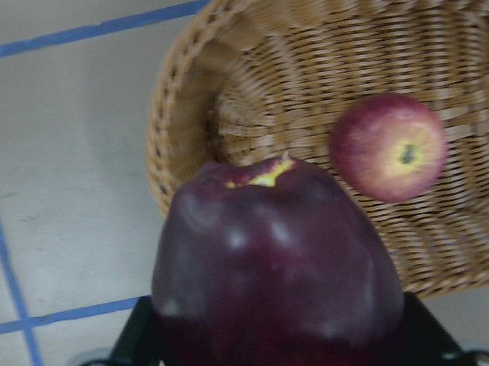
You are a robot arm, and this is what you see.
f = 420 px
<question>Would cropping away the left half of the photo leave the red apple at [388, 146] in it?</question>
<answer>yes</answer>
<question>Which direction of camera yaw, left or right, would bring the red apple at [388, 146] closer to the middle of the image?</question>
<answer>right</answer>
